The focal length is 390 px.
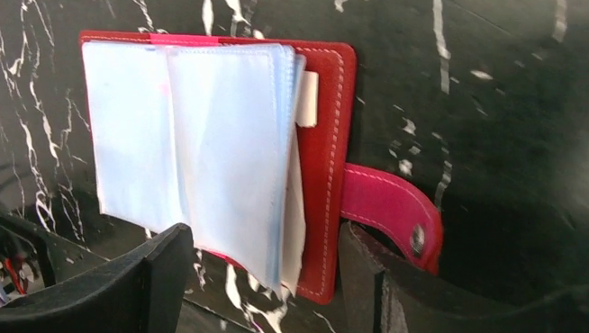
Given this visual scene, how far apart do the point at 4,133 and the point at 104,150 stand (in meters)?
0.156

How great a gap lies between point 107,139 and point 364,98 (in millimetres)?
145

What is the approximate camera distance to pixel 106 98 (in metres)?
0.200

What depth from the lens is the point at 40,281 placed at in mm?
342

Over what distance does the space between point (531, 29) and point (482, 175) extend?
42mm

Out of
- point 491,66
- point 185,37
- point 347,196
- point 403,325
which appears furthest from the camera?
point 185,37

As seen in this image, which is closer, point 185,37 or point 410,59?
point 410,59

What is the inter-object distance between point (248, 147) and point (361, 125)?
0.046m

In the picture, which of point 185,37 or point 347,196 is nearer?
point 347,196

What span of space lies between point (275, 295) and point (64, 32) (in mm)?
186

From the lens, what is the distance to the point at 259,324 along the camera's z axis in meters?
0.197

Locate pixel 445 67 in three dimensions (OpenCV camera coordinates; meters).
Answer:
(0.045, -0.029, 0.118)

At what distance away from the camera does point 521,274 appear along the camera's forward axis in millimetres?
122

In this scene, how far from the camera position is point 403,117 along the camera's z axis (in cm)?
12.9

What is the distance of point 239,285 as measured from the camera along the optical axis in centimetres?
19.7

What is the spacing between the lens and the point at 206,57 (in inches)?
6.12

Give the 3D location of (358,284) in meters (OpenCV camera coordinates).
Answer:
(0.017, 0.032, 0.105)

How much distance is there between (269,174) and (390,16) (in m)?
0.069

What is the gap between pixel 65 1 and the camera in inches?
8.27

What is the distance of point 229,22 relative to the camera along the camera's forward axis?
15.6cm

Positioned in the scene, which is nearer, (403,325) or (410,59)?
(403,325)

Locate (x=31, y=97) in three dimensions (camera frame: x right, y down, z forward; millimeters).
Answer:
(-179, -47, 260)

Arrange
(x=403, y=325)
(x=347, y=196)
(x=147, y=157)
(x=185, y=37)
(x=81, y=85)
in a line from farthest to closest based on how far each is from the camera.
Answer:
(x=81, y=85) → (x=147, y=157) → (x=185, y=37) → (x=347, y=196) → (x=403, y=325)
